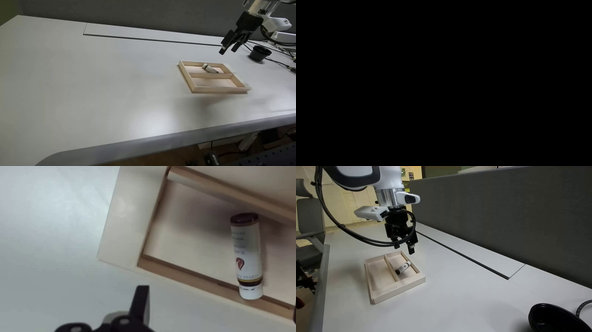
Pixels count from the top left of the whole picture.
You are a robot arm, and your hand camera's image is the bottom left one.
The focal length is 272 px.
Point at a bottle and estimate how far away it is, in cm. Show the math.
Position in the image: (247, 250)
Edge pixels: (243, 213), (253, 299)
Size in pixels = √((253 - 243)² + (299 - 213)²) = 87 px
Physical size ≈ 8.2 cm
Distance from the camera = focal length · physical size / size in pixels = 272 · 8.2 / 87 = 25.6 cm
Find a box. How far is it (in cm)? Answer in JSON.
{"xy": [125, 228], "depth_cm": 23.5}
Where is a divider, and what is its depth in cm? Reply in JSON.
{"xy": [267, 207], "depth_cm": 23.2}
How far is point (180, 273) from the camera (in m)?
0.268
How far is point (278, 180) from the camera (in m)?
0.233
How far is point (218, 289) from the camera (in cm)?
26.8
